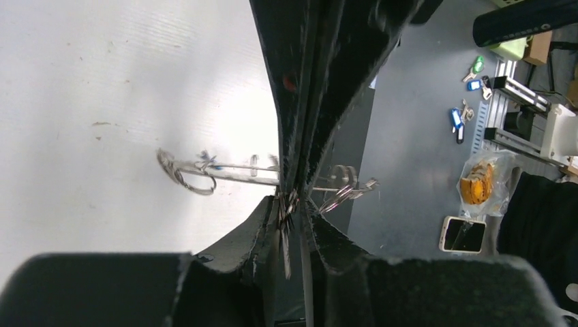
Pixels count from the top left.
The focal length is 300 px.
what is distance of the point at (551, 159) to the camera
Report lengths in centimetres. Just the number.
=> 83.8
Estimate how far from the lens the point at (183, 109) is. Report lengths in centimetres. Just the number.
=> 37.0
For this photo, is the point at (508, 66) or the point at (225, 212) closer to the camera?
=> point at (225, 212)
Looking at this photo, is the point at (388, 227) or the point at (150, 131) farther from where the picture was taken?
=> point at (388, 227)
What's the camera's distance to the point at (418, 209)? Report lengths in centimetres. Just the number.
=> 61.7
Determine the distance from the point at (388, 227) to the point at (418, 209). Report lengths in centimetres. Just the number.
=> 8.9
